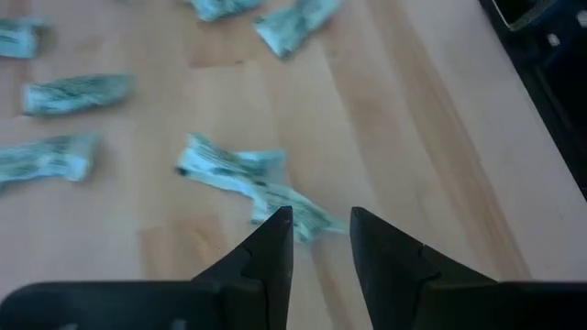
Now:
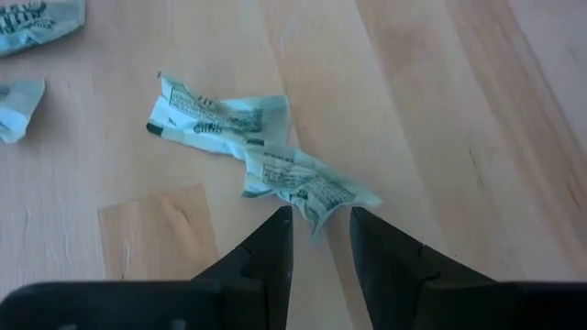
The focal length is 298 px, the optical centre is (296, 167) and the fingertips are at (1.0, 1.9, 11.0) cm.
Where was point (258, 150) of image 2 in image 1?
[261, 189]
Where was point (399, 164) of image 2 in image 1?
[364, 201]
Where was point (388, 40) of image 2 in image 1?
[357, 108]
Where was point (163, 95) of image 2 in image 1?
[191, 147]
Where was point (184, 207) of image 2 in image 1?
[204, 231]
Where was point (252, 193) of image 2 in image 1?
[257, 221]
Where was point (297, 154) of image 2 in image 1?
[290, 193]
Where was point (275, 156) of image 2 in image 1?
[275, 194]
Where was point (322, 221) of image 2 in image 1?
[309, 244]
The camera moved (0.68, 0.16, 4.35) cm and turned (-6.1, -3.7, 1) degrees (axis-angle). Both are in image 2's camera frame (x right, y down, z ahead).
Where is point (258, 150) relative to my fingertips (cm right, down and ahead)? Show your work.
Match in image 1: (261, 189)
Lens distortion: small
Corrected for the turn = (261, 189) rotated by (6.1, 3.7, -1) degrees = (281, 158)
Disparity in x = 281 − 258 = 23 px
Pixels from centre = 281 − 296 = -15 px
Depth = (focal length × move right − pixels from centre × move ahead) / disparity = (298 × 0.68 − (-15) × 4.35) / 23 = (202.64 − (-65.25)) / 23 = 267.89 / 23 = 11.6 cm
Right of the camera = (x − centre x) × depth / focal length = (258 − 296) × 11.6 / 298 = -1.5 cm
Down from the camera = (y − centre y) × depth / focal length = (150 − 167) × 11.6 / 298 = -0.7 cm
Offset = (right, down, depth) − fingertips = (-1.5, -0.7, 11.6) − (1.0, 1.9, 11.0) = (-2.5, -2.6, 0.6) cm
Between the fingers? no
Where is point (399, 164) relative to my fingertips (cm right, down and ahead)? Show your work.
Match in image 1: (364, 201)
Lens distortion: small
Corrected for the turn = (364, 201) rotated by (6.1, 3.7, -1) degrees = (384, 168)
Disparity in x = 384 − 399 = -15 px
Pixels from centre = 384 − 296 = 88 px
Depth = (focal length × move right − pixels from centre × move ahead) / disparity = (298 × 0.68 − 88 × 4.35) / (-15) = (202.64 − 382.8) / (-15) = -180.16 / (-15) = 12.0 cm
Right of the camera = (x − centre x) × depth / focal length = (399 − 296) × 12.0 / 298 = 4.1 cm
Down from the camera = (y − centre y) × depth / focal length = (164 − 167) × 12.0 / 298 = -0.1 cm
Offset = (right, down, depth) − fingertips = (4.1, -0.1, 12.0) − (1.0, 1.9, 11.0) = (3.1, -2.0, 1.0) cm
Between the fingers? no
